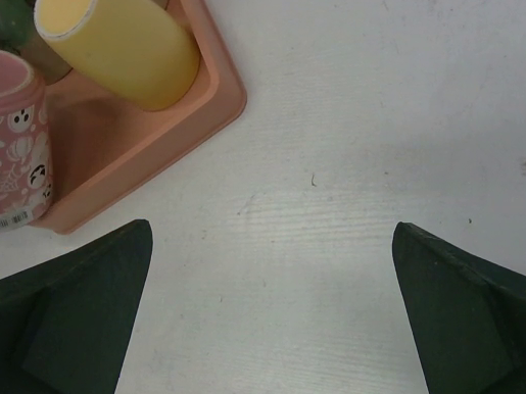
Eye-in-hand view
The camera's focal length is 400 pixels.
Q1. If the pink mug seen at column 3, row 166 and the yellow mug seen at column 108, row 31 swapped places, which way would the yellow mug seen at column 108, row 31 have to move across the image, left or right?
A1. left

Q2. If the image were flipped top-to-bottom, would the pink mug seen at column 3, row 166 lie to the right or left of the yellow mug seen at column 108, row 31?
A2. left

